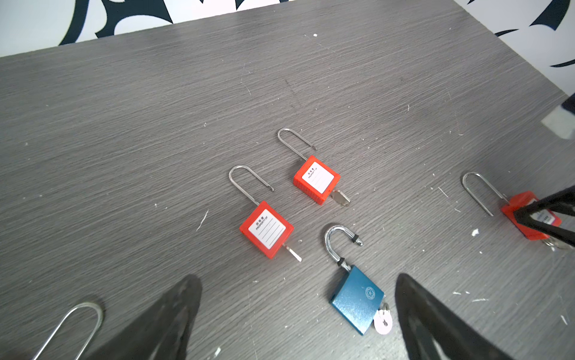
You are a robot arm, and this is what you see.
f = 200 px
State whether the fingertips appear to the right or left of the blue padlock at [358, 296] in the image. left
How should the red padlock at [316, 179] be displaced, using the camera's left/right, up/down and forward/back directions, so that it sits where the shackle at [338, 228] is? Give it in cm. right 2.5, down 5.4, back 0.5
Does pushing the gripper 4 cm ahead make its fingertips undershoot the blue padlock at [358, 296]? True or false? true
